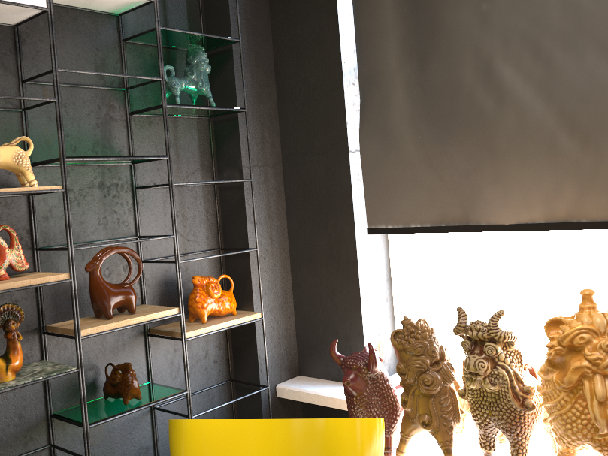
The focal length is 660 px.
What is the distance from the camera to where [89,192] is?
2814 mm

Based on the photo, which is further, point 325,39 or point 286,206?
point 286,206

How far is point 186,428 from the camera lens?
1.94 m

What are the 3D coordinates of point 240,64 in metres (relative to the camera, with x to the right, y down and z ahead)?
(-0.31, -0.82, 3.28)

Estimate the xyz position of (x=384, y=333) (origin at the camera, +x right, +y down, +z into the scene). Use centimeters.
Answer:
(40, 53, 339)

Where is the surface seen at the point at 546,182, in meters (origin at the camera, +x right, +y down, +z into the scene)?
(0.94, -0.18, 2.61)

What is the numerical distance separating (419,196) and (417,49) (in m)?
0.65

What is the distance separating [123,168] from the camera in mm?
2951

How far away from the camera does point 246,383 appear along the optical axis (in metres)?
3.34

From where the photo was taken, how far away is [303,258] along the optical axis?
346 cm

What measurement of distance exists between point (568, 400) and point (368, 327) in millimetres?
1405

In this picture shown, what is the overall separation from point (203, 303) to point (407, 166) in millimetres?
1117

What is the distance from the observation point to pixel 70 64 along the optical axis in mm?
2757

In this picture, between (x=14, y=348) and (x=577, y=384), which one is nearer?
(x=577, y=384)

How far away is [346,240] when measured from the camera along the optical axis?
10.7 feet

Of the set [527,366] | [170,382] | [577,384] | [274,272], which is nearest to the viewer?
[577,384]

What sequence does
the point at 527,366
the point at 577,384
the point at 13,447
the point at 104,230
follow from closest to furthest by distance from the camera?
the point at 577,384
the point at 527,366
the point at 13,447
the point at 104,230

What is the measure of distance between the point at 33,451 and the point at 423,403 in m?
1.52

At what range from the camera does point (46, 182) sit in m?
2.67

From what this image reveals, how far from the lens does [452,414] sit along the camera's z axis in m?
2.33

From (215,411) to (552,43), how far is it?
7.46 feet

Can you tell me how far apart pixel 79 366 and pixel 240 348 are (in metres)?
1.06

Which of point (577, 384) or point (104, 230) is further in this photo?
point (104, 230)
